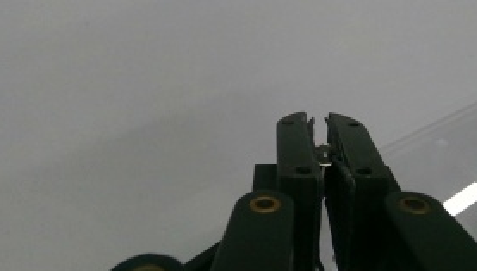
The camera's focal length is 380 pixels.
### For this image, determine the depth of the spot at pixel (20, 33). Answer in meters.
Looks like 0.181 m.

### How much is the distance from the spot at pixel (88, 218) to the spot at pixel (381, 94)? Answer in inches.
approx 5.3 in

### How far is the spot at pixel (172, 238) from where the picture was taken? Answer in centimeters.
Roughly 14.4 cm from the viewpoint.

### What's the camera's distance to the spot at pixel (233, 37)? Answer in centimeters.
18.1 cm.

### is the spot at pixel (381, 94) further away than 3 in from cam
yes

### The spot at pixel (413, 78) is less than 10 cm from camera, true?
no

